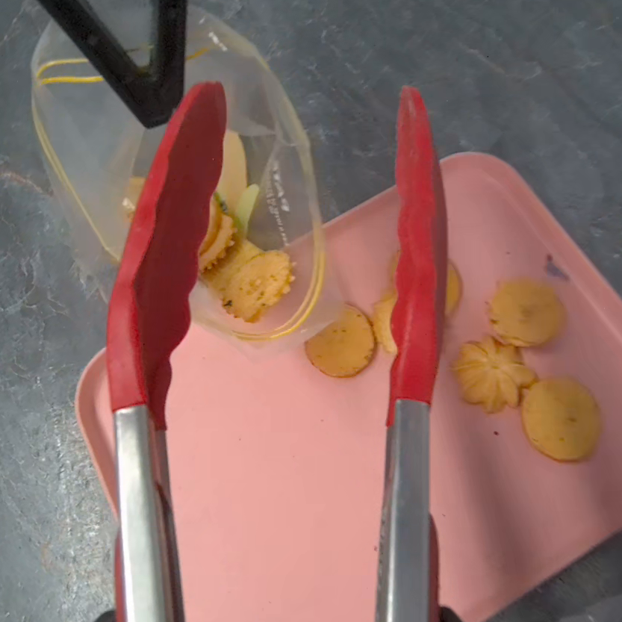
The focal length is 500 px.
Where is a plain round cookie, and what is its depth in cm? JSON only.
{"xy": [561, 423], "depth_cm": 27.6}
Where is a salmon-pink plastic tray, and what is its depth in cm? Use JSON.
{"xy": [272, 431], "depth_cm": 29.0}
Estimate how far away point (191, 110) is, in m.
0.121
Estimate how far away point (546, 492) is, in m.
0.271
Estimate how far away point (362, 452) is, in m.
0.284
